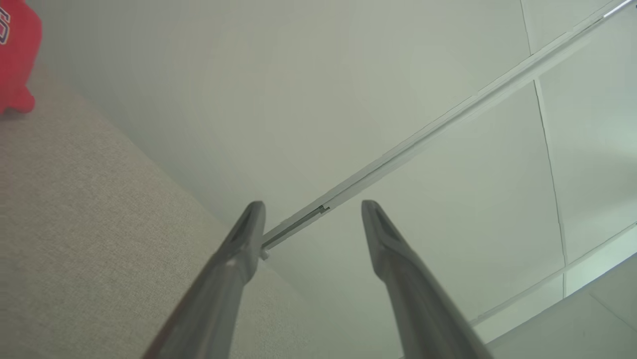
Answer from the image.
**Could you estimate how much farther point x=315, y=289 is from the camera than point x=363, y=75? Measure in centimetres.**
31.9

